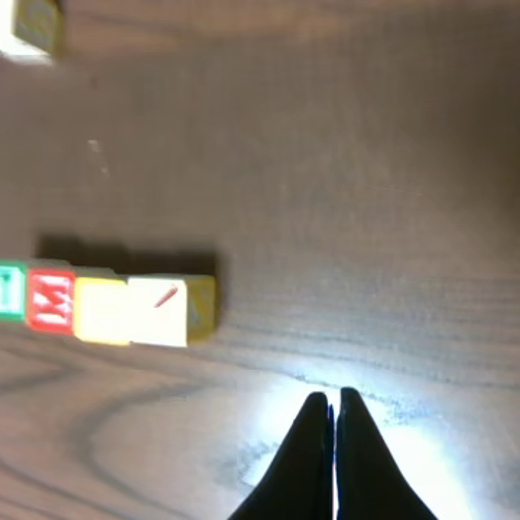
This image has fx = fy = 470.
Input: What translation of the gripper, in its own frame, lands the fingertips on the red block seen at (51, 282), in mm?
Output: left: 137 millimeters / down: 36 millimeters / forward: 133 millimeters
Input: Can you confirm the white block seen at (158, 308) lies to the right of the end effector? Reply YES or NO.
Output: NO
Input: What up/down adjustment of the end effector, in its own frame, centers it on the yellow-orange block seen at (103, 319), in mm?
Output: down: 49 millimeters
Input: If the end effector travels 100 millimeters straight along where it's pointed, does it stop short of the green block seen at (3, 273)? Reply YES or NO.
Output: YES
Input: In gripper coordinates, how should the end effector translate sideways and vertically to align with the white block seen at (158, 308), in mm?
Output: left: 78 millimeters / down: 40 millimeters
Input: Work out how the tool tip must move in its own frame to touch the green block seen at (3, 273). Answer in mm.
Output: left: 166 millimeters / down: 35 millimeters / forward: 141 millimeters
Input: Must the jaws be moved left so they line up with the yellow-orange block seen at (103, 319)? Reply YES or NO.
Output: YES
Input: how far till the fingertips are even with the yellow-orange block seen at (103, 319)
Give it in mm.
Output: 119 millimeters
